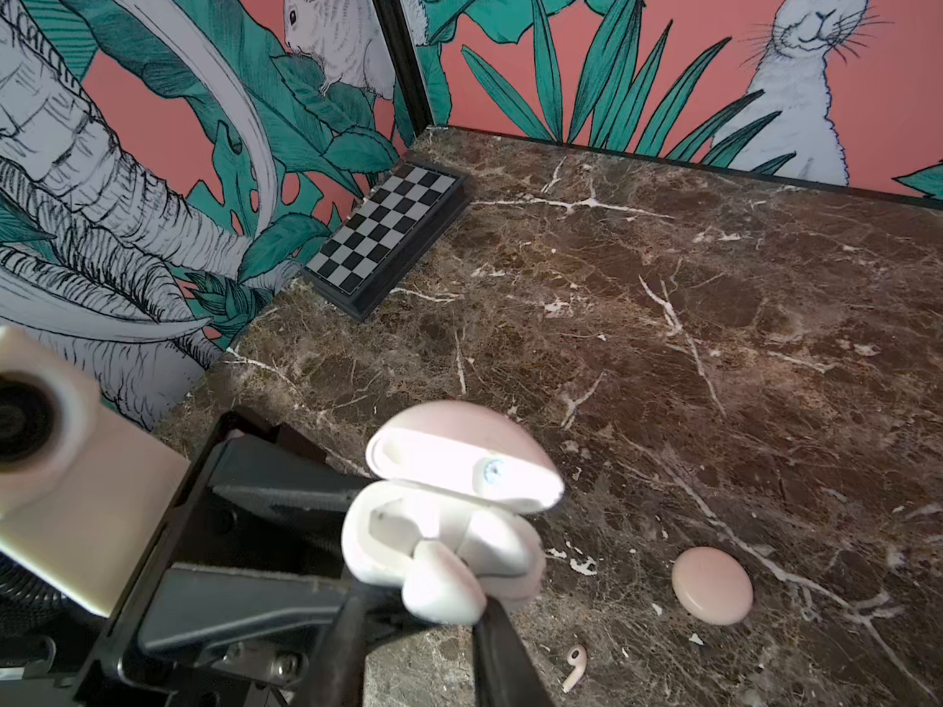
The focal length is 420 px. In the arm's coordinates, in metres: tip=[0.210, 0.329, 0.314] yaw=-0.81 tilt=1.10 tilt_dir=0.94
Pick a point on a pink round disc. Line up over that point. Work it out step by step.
Pink round disc: pixel (712, 583)
Going straight down, the gripper lands at: (410, 619)
Gap right in the picture: about 0.136 m
Gap up in the picture: about 0.047 m
Picture right, in the arm's axes = (cos(yaw), sin(yaw)) = (cos(-0.81), sin(-0.81)) = (0.689, -0.724)
Picture up, in the arm's axes = (-sin(yaw), cos(yaw)) = (0.724, 0.689)
Move = gap right * picture right + gap up * picture up = 0.136 * (0.689, -0.724) + 0.047 * (0.724, 0.689) = (0.128, -0.066) m
Target = tip + move = (0.210, 0.329) + (0.128, -0.066) = (0.338, 0.263) m
Length of the move = sqrt(0.128^2 + (-0.066)^2) = 0.144 m
Already lined up (within 0.02 m)? 0.144 >= 0.02, so no
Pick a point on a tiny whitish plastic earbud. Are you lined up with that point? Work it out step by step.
Tiny whitish plastic earbud: pixel (575, 658)
Going straight down, the gripper lands at: (410, 619)
Gap right in the picture: about 0.032 m
Gap up in the picture: about 0.007 m (measured parallel to the ground, though from here the point appears below the landing spot)
Picture right, in the arm's axes = (cos(yaw), sin(yaw)) = (cos(-0.81), sin(-0.81)) = (0.689, -0.724)
Picture up, in the arm's axes = (-sin(yaw), cos(yaw)) = (0.724, 0.689)
Move = gap right * picture right + gap up * picture up = 0.032 * (0.689, -0.724) + 0.007 * (0.724, 0.689) = (0.027, -0.018) m
Target = tip + move = (0.210, 0.329) + (0.027, -0.018) = (0.237, 0.311) m
Length of the move = sqrt(0.027^2 + (-0.018)^2) = 0.032 m
Lined up (within 0.02 m)? 0.032 >= 0.02, so no
